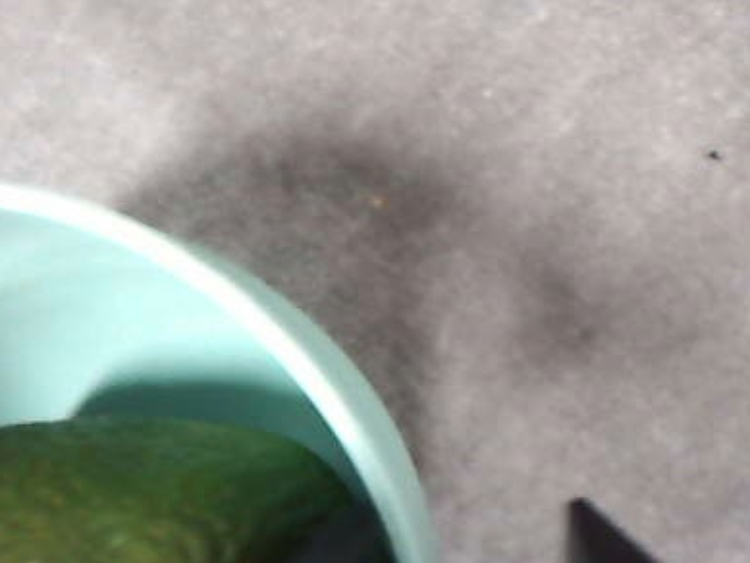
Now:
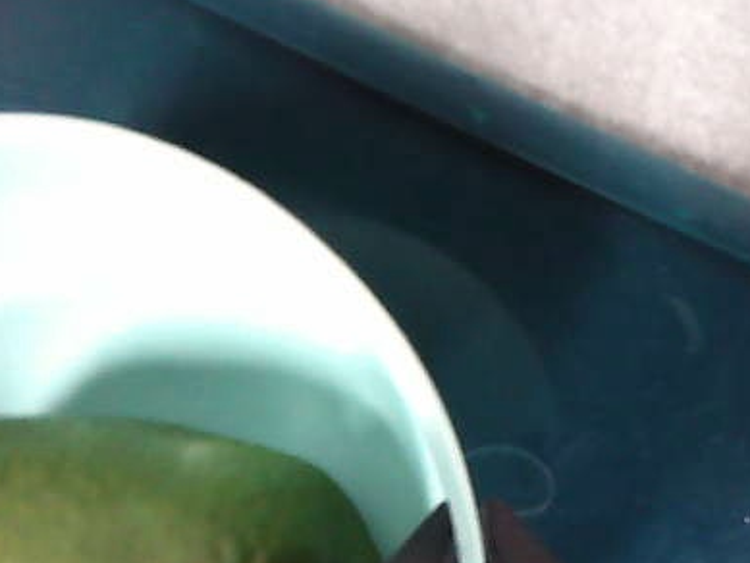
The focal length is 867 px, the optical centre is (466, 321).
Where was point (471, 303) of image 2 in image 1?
out of view
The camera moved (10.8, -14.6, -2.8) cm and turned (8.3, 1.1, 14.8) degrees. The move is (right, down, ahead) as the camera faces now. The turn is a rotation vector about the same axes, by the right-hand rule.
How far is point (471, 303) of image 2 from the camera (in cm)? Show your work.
Match in image 1: out of view, so can't triangulate
Depth ≈ 15.5 cm
